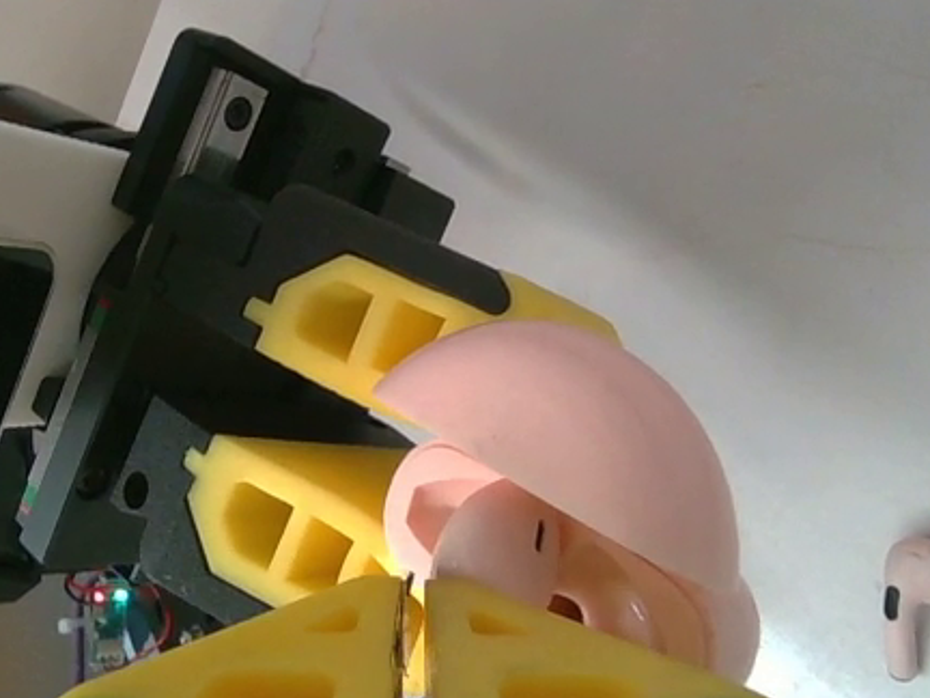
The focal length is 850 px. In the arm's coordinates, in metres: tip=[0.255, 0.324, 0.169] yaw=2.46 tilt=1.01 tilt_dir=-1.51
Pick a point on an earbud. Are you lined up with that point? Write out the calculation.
Earbud: at (926, 571)
Spot straight below the gripper: (885, 552)
Offset right in the image ≈ 0.008 m
Offset up in the image ≈ -0.004 m
Image right, in the arm's axes = (cos(yaw), sin(yaw)) = (cos(2.46), sin(2.46)) = (-0.777, 0.630)
Image up, in the arm's axes = (-sin(yaw), cos(yaw)) = (-0.630, -0.777)
Move = offset right × image right + offset up × image up = 0.008 × (-0.777, 0.630) + (-0.004) × (-0.630, -0.777) = (-0.004, 0.008) m
New position = tip + move = (0.255, 0.324) + (-0.004, 0.008) = (0.251, 0.332) m
Length of the move = √((-0.004)² + 0.008²) = 0.009 m
Lined up (within 0.02 m)? 0.009 < 0.02, so yes
